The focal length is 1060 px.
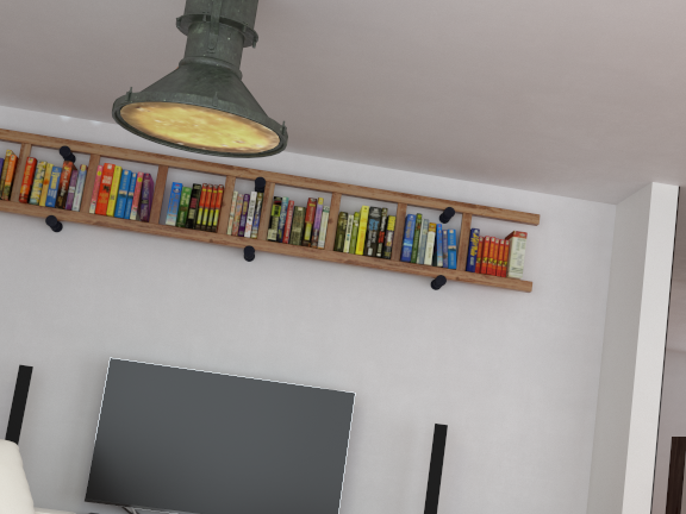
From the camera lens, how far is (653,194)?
526 cm

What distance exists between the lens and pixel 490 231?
5716 millimetres

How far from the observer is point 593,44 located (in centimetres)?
373

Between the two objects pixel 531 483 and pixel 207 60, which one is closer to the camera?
pixel 207 60

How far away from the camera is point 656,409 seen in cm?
508

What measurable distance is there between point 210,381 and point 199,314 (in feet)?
1.34

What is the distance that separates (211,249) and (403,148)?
3.76ft

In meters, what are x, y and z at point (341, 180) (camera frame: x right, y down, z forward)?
(-0.01, -0.41, 5.70)

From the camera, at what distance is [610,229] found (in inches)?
227

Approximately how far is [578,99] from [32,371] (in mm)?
3025

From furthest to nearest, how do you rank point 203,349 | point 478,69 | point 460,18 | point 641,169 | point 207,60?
point 203,349 > point 641,169 > point 478,69 > point 460,18 > point 207,60

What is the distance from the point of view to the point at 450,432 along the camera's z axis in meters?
5.52

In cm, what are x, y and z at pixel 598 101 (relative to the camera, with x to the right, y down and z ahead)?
(104, -63, 427)

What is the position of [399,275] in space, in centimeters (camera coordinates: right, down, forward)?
(30, 10, 564)

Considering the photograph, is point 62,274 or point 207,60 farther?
point 62,274

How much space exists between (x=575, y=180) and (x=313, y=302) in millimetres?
1507

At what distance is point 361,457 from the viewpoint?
546cm

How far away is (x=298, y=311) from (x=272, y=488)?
932mm

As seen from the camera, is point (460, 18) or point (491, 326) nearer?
point (460, 18)

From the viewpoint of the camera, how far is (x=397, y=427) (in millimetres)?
5499

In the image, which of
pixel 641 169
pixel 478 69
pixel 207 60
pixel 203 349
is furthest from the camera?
pixel 203 349

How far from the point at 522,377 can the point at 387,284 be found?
34.3 inches

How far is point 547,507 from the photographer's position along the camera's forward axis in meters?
5.49
